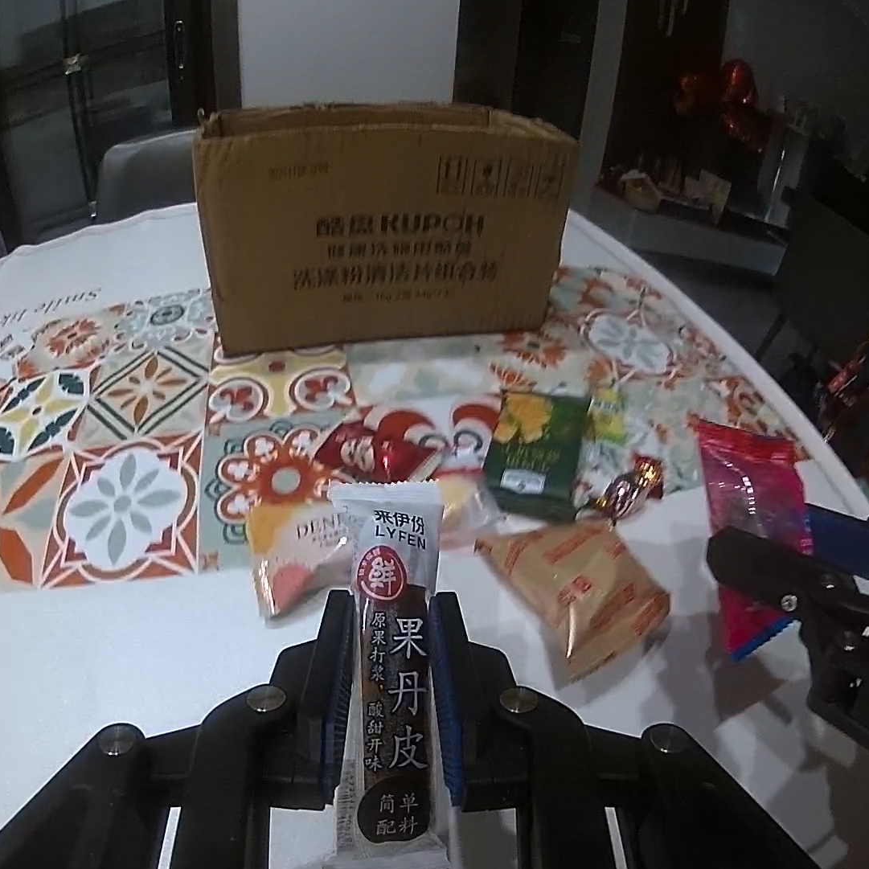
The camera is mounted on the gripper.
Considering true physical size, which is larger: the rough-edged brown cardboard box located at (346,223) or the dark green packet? rough-edged brown cardboard box
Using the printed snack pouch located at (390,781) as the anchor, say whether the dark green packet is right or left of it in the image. right
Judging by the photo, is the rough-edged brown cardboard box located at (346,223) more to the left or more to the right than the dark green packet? left
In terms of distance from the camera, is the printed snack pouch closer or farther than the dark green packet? closer
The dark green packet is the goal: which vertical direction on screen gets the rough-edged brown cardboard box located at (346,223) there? down
